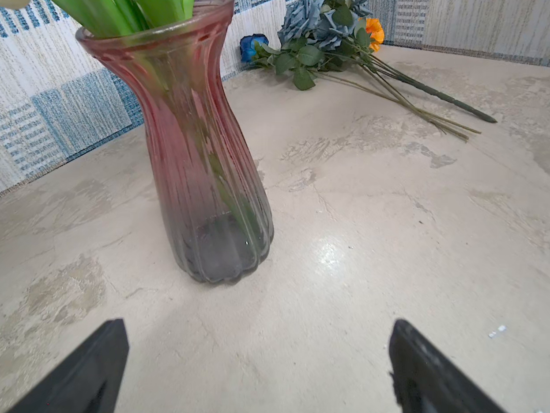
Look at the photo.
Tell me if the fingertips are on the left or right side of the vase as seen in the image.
right
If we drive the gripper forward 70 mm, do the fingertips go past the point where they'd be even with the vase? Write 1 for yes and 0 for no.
0
